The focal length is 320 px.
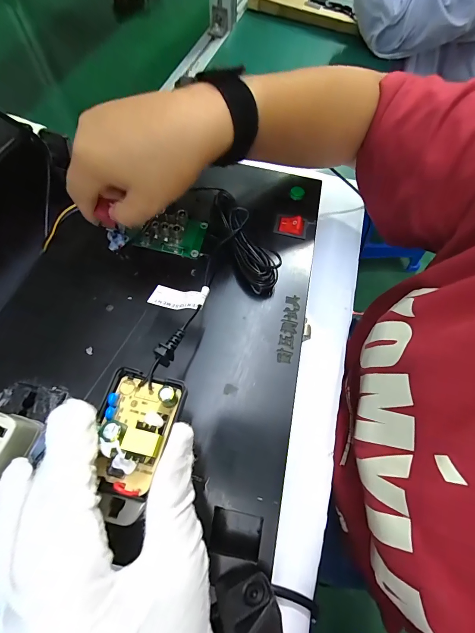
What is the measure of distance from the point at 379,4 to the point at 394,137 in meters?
0.453

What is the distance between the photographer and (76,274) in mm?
275

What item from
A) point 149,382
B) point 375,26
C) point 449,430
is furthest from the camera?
point 375,26

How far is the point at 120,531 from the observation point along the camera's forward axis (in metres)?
0.171

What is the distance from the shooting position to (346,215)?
1.251ft

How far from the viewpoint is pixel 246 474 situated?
0.712ft

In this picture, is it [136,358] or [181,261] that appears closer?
[136,358]

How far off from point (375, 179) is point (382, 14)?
45.9cm

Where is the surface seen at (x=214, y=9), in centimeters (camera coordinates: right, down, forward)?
(-4.1, -55.9, 55.2)

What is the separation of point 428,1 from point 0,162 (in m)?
0.646

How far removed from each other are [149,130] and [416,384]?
0.821 ft

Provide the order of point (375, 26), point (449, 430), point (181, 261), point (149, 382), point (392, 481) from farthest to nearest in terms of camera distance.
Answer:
point (375, 26), point (181, 261), point (392, 481), point (449, 430), point (149, 382)

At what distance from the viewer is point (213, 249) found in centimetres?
29.2

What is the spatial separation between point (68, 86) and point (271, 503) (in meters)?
0.915

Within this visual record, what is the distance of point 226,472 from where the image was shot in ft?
0.712

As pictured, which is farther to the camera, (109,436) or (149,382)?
(149,382)

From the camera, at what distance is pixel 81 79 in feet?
2.296

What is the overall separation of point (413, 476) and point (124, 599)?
0.608 ft

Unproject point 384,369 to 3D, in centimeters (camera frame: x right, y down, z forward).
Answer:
(12.1, 4.2, 25.9)

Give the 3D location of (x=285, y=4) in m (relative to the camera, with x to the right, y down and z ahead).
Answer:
(0.096, -0.613, 0.589)

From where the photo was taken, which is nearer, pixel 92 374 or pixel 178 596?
pixel 178 596

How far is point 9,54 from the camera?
740mm

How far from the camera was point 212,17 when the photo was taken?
563 millimetres
